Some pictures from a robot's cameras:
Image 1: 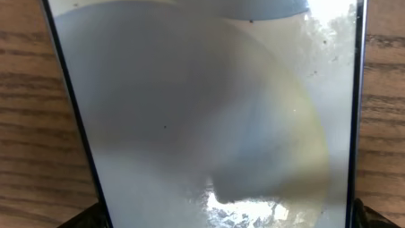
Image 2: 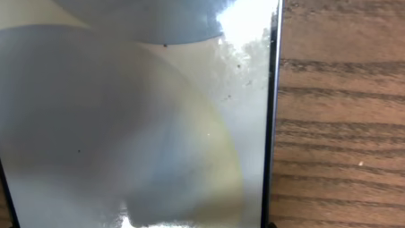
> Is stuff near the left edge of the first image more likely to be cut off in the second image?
yes
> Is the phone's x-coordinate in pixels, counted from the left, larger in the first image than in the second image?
yes
